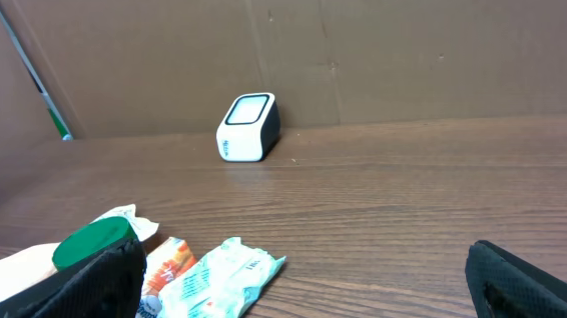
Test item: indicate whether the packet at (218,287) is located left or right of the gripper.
left
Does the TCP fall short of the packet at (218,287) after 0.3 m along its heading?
No.
